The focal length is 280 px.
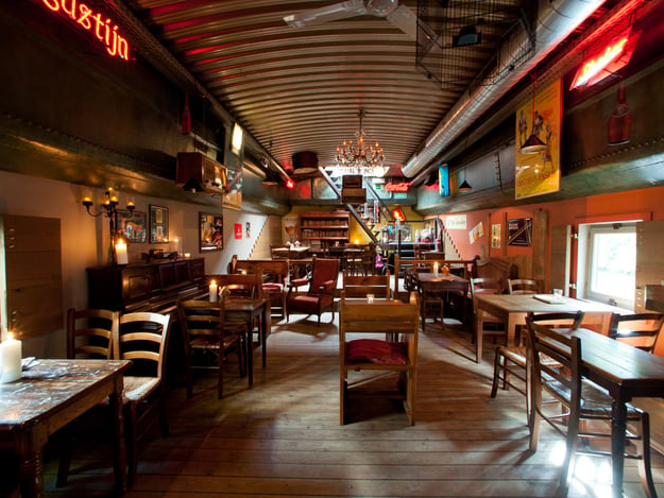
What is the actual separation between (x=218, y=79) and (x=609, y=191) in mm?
5467

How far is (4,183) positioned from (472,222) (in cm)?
870

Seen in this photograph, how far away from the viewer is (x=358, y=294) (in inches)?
167

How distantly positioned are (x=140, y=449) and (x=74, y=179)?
2.96 meters

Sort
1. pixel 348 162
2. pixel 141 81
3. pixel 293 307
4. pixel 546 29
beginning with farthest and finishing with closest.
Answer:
pixel 348 162 > pixel 293 307 > pixel 141 81 > pixel 546 29

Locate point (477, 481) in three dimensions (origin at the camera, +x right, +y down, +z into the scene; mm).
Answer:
(1015, 1617, 1945)

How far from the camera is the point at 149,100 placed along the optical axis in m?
3.68

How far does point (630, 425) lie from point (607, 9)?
373 centimetres

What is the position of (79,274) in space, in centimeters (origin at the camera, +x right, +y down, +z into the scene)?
(-300, 30, 346)

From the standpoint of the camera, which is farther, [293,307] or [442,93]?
[293,307]

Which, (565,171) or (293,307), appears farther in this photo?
(293,307)

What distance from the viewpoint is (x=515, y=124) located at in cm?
473

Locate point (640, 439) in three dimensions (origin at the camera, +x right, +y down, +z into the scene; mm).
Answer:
(2037, 1255, 1818)

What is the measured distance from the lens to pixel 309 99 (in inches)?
178

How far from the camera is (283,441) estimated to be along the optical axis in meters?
2.38

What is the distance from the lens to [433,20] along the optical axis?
264 cm

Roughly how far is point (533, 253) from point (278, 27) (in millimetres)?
5299

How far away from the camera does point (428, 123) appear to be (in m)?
5.52

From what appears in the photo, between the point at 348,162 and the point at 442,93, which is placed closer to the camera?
the point at 442,93

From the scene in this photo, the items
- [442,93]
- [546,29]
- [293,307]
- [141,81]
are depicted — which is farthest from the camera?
[293,307]

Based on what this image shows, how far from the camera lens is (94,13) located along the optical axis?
7.73 ft

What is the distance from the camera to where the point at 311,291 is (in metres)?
6.04

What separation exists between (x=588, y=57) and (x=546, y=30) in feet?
3.99
